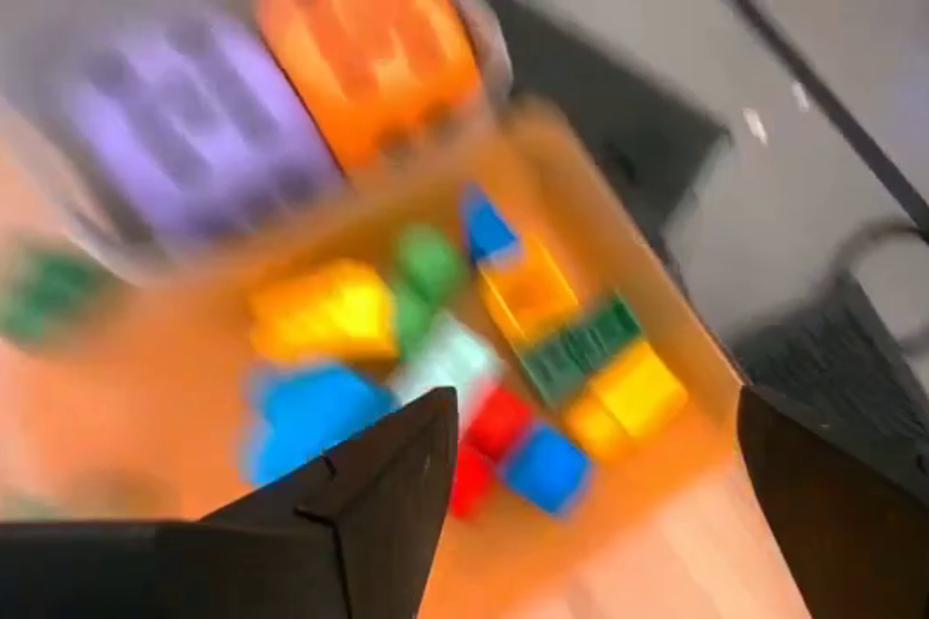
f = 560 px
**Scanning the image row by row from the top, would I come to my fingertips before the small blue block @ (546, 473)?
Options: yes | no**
yes

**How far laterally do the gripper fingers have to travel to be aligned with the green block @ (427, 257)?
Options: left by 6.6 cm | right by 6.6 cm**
left by 6.6 cm

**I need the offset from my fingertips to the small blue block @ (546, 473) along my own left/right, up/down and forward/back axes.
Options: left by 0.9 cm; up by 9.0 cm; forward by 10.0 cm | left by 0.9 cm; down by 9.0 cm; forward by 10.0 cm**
left by 0.9 cm; down by 9.0 cm; forward by 10.0 cm

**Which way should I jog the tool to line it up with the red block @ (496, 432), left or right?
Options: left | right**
left

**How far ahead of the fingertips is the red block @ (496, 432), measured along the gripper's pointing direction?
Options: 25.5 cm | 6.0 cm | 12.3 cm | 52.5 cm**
12.3 cm

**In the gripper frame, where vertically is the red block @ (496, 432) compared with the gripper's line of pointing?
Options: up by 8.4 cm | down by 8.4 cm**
down by 8.4 cm

